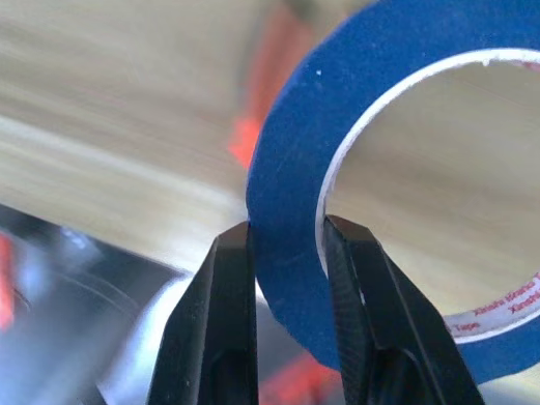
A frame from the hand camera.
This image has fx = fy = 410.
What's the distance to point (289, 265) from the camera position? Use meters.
About 0.101 m.
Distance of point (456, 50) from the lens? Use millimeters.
About 90 mm.
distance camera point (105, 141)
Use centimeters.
About 24.3 cm.
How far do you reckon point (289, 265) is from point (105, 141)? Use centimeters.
About 18.4 cm.
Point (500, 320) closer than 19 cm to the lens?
Yes.
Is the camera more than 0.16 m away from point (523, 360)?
No.
